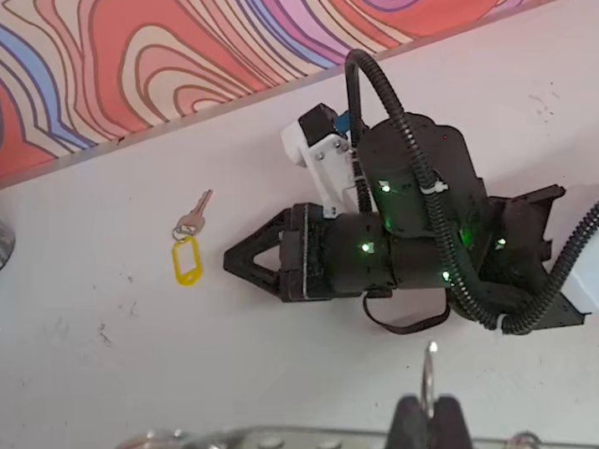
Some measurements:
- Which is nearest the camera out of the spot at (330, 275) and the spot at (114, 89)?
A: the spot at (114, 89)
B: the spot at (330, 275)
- B
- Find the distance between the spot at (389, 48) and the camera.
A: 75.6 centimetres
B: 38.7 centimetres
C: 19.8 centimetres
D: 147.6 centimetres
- A
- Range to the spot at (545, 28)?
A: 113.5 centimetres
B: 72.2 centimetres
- B
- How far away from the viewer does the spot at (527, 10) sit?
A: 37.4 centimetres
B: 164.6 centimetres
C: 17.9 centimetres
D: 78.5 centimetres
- D
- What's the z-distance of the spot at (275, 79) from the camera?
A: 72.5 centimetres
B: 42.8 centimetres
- A
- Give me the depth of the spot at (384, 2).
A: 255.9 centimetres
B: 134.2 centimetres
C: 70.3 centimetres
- C
